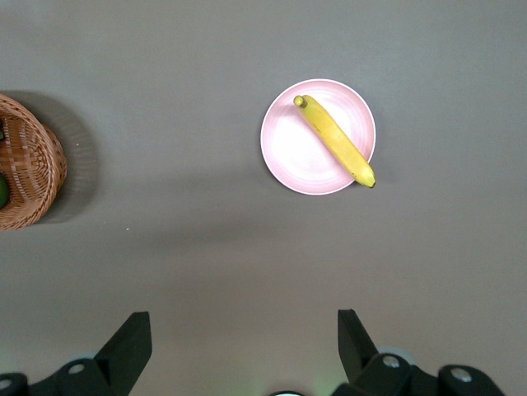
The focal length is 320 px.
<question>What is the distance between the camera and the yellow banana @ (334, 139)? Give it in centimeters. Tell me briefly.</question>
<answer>The camera is separated from the yellow banana @ (334, 139) by 51.6 centimeters.</answer>
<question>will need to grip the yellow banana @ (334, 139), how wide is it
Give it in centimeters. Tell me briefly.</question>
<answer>From the image, the width of the yellow banana @ (334, 139) is estimated at 3.7 centimeters.</answer>
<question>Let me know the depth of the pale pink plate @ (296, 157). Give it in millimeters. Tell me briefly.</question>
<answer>The distance between the lens and the pale pink plate @ (296, 157) is 571 millimeters.</answer>
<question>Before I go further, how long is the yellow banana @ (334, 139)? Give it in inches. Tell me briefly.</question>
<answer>The longest visible dimension of the yellow banana @ (334, 139) is 7.6 inches.</answer>
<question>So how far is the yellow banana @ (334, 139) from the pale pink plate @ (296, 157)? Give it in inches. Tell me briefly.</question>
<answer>The estimated distance from the pale pink plate @ (296, 157) to the yellow banana @ (334, 139) is 3.2 inches.</answer>
